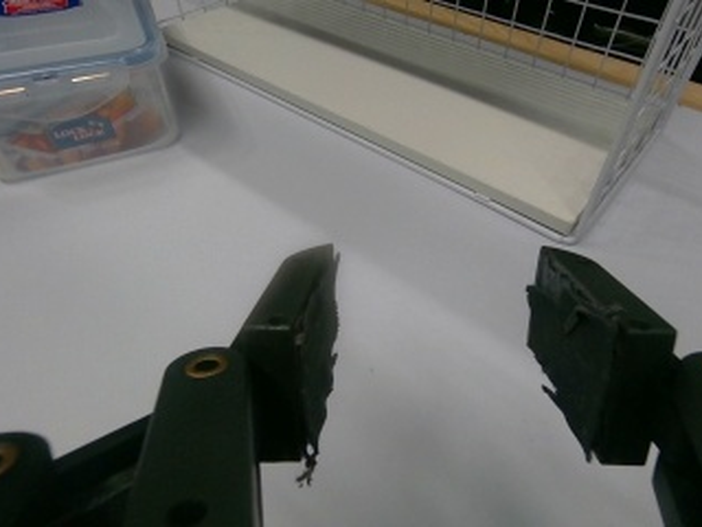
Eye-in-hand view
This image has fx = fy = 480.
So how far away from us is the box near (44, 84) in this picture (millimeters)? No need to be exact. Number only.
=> 276
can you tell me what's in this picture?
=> a dark two-fingered gripper with worn, ragged pads is held over a white surface, with a clear lidded tub of orange stuff and a white wire basket or rack behind it.
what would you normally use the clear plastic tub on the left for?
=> it's normally used for storing food and keeping it fresh.
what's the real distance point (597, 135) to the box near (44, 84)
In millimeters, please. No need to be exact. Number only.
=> 338
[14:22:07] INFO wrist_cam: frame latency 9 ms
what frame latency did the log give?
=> 9 ms
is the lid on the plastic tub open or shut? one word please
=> shut
